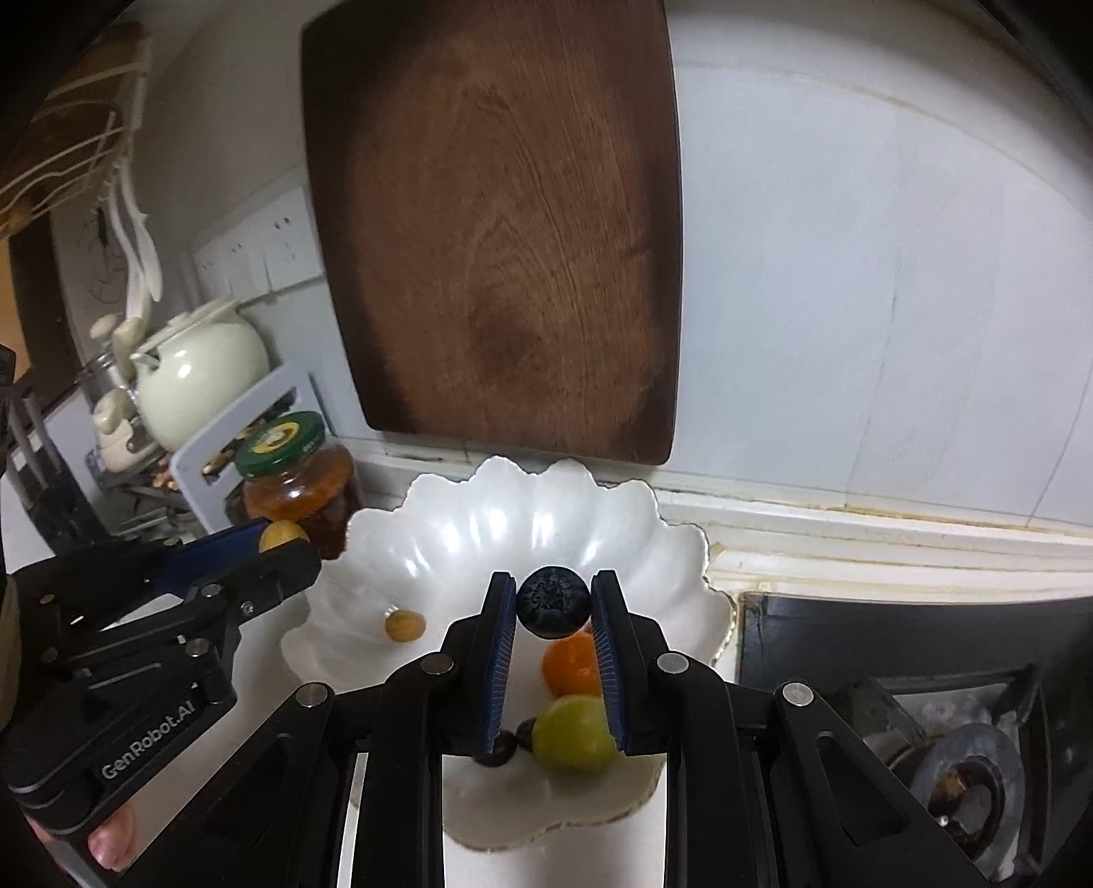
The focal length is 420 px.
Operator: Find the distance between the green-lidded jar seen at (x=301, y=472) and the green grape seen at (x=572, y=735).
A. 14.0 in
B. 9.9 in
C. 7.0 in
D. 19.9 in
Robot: B
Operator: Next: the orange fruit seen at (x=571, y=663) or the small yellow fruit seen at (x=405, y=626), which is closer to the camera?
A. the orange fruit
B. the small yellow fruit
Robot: A
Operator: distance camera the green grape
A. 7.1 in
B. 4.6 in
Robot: A
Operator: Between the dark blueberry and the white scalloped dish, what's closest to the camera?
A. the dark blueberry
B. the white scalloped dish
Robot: A
